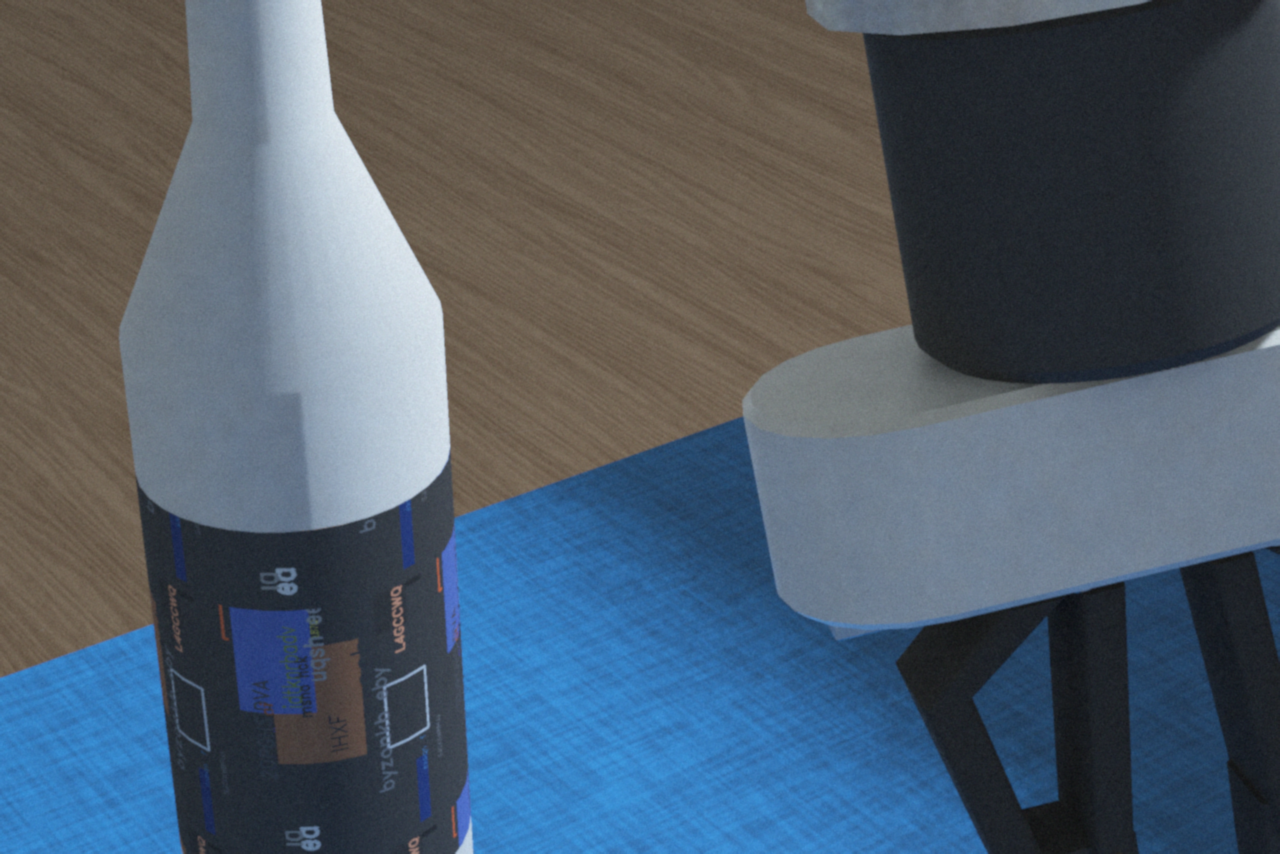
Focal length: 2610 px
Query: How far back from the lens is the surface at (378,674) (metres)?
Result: 0.63
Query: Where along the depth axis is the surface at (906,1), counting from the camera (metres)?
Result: 0.40
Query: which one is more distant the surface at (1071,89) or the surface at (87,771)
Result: surface at (87,771)
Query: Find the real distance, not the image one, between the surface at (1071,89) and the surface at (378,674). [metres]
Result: 0.28
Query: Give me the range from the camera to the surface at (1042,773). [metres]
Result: 0.77
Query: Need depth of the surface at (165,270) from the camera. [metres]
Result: 0.59
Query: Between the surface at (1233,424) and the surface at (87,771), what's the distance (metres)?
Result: 0.45
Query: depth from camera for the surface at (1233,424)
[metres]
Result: 0.43
